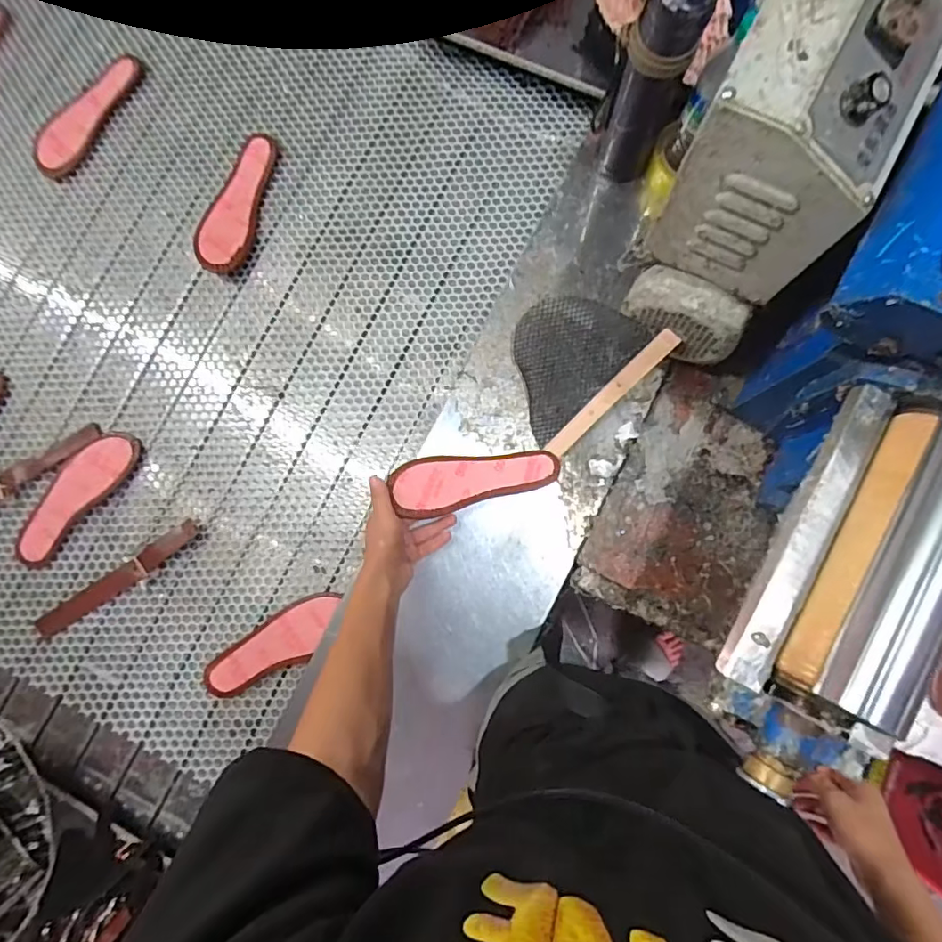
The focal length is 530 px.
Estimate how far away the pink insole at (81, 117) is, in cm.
82.6
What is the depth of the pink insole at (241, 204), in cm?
78.8
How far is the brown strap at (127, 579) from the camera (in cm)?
73.4
